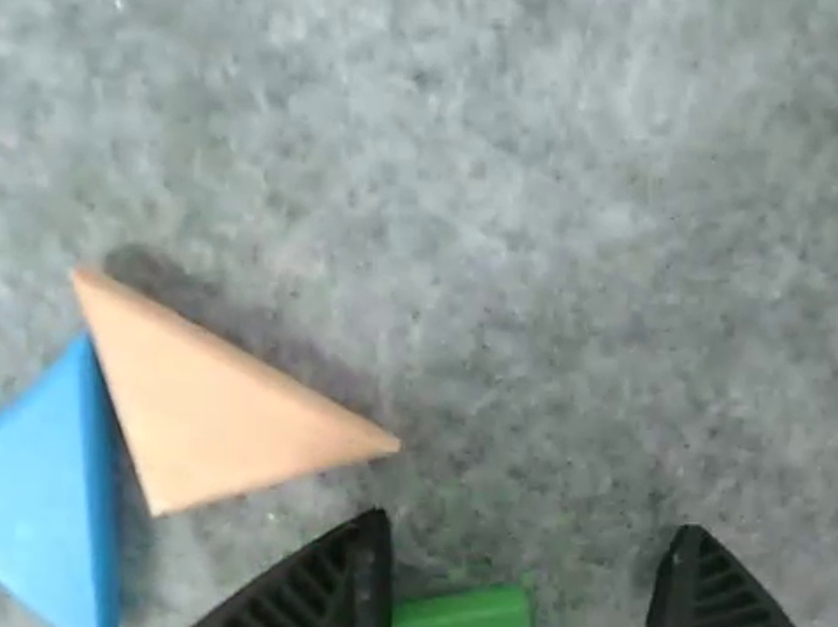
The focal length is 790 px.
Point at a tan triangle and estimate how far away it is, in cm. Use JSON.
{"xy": [213, 408], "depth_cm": 10.5}
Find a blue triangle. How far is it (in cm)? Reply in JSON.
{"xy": [28, 503], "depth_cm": 10.7}
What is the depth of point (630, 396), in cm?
11.7
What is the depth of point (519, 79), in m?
0.107
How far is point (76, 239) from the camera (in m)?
0.108
